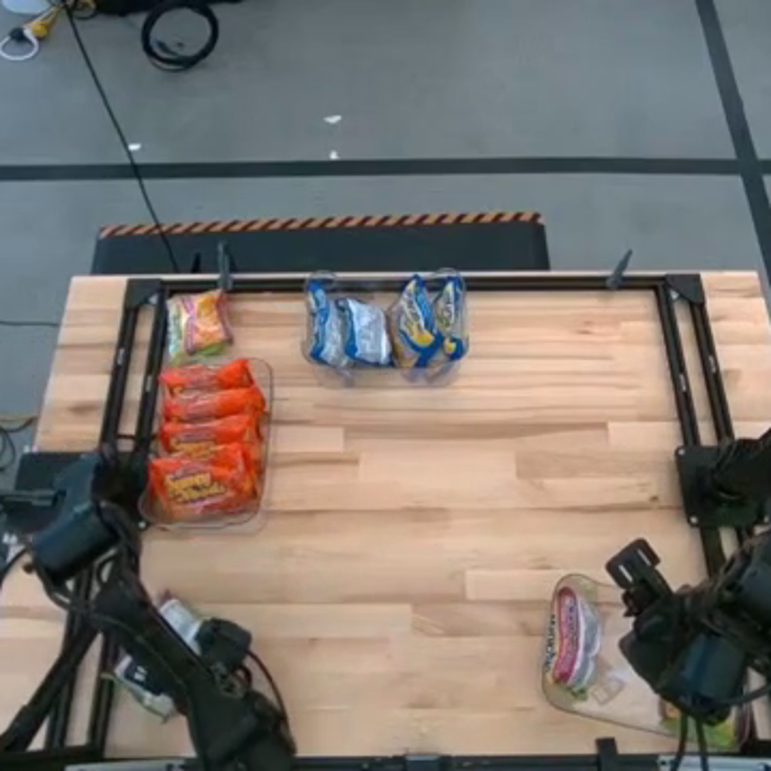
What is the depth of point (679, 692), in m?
0.601
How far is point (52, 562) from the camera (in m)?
0.655
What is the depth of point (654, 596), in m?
0.739
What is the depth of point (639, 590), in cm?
73.9
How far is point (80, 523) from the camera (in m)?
0.667
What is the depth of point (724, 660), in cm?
58.9
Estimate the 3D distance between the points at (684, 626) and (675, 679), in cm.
8.8
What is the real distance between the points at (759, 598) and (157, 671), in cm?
55.2
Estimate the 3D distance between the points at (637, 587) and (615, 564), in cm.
3.7
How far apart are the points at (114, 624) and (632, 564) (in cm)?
52.7
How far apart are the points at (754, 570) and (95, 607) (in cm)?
58.9
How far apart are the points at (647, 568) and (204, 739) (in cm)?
49.1
